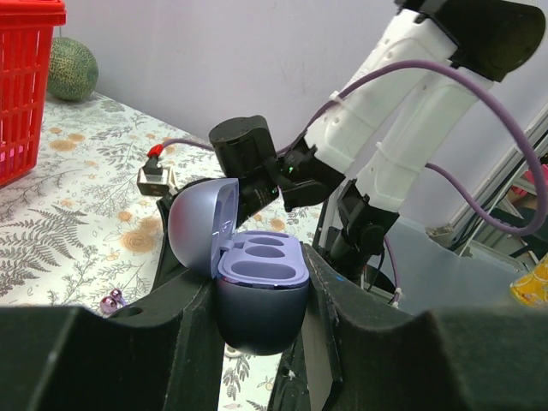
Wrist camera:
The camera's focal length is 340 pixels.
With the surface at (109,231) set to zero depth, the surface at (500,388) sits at -43.3 cm.
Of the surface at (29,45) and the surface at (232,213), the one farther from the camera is the surface at (29,45).
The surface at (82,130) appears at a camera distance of 64.4 cm.
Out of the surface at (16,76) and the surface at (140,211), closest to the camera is the surface at (16,76).
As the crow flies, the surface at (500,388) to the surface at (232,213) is 10.2 cm.
